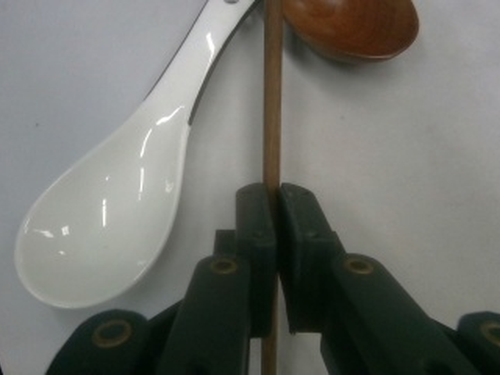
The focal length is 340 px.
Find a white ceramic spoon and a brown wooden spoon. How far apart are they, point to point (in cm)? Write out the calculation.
White ceramic spoon: pixel (97, 222), depth ≈ 10.7 cm
Brown wooden spoon: pixel (355, 30), depth ≈ 11.2 cm
Difference in the image plane ≈ 10.4 cm
Depth difference = 11.2 - 10.7 = 0.5 cm
Straight-line distance = √(difference in the image plane² + depth difference²) = √(10.4² + 0.5²) = 10.4 cm
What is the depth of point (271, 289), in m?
0.07
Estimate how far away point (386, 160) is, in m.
0.12
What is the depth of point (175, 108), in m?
0.11
